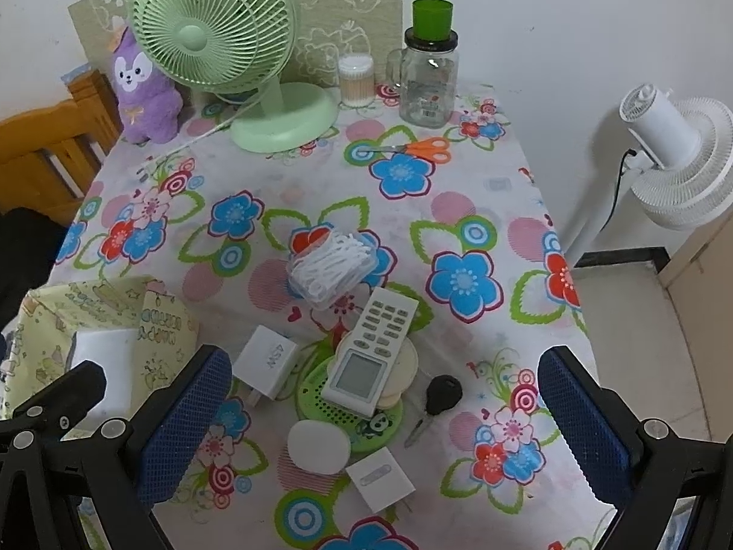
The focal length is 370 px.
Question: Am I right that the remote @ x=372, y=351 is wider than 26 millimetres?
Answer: yes

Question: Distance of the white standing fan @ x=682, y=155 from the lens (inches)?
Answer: about 19.6 inches

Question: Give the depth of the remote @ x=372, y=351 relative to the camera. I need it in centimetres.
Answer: about 30.2 centimetres

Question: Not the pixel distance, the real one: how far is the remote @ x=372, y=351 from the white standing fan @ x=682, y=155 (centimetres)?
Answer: about 63.4 centimetres

